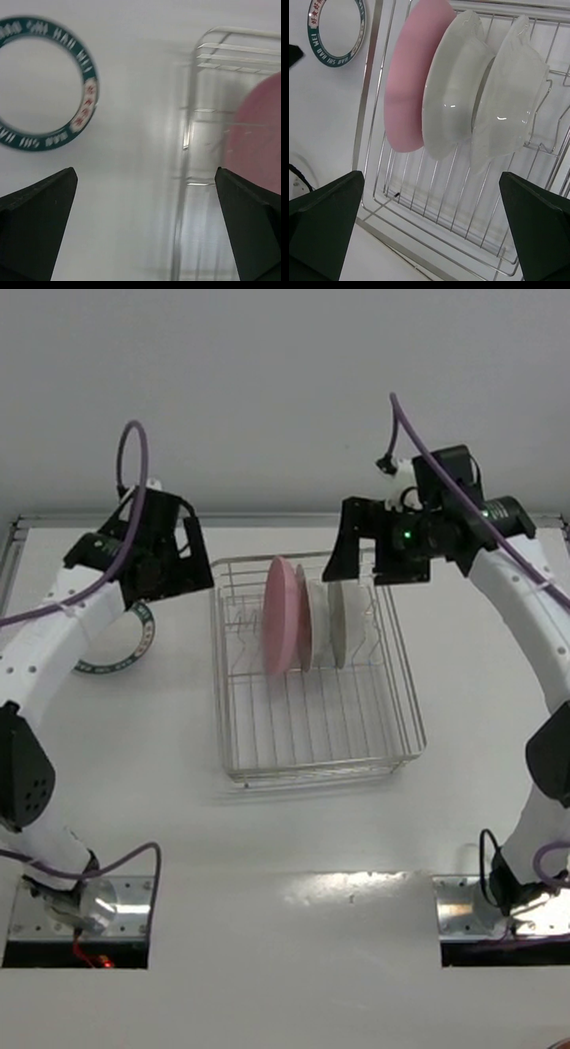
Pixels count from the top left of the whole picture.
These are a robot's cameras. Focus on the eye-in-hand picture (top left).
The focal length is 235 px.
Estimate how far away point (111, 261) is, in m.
0.366
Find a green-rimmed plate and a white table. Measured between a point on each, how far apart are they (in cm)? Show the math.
Green-rimmed plate: at (28, 84), depth ≈ 32.4 cm
White table: at (135, 90), depth ≈ 34.2 cm
Offset in the image plane ≈ 14.7 cm
Depth offset = 34.2 - 32.4 = 1.8 cm
Total distance = √(offset in the image plane² + depth offset²) = √(14.7² + 1.8²) = 14.8 cm
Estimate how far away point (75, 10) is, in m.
0.321
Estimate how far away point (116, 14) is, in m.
0.327
